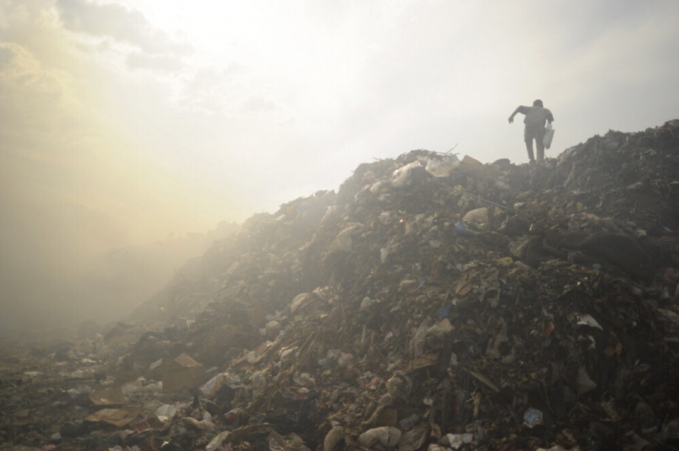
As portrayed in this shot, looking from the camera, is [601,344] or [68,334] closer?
[601,344]

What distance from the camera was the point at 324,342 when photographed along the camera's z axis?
5.02 meters

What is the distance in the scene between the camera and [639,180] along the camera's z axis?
5.84 m

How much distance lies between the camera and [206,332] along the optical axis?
21.8ft

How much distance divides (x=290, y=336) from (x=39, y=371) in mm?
4626

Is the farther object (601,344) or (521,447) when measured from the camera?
(601,344)

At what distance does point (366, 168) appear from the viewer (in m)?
8.98

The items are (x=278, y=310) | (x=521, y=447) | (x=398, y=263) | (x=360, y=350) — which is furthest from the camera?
(x=278, y=310)

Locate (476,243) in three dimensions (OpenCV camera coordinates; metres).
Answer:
(2.17, 0.28, 5.36)

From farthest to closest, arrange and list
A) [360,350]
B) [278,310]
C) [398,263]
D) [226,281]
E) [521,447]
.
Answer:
1. [226,281]
2. [278,310]
3. [398,263]
4. [360,350]
5. [521,447]

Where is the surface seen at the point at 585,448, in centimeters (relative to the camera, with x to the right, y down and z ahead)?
(204, 185, 279)

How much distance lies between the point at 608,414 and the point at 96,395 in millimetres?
6361

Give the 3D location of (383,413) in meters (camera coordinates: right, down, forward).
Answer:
(0.46, 1.99, 3.58)

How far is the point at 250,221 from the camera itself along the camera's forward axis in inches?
448

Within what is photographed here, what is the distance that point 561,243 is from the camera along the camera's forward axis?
4.62m

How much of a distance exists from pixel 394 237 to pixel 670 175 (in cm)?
464

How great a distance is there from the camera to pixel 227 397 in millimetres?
4727

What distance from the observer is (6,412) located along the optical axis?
445 centimetres

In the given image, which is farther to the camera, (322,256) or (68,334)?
(68,334)

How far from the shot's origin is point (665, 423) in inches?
108

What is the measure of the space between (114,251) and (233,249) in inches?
423

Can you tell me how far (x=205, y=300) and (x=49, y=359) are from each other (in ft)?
10.7

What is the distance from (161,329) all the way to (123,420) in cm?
439
